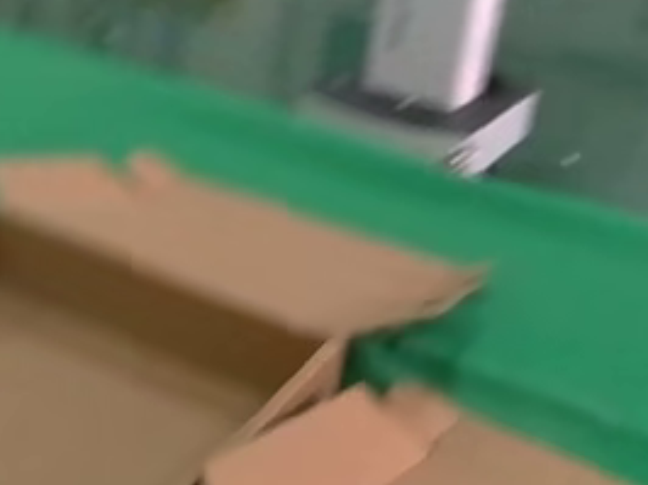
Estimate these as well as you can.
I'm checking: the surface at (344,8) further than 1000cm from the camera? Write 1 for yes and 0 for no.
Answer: 0
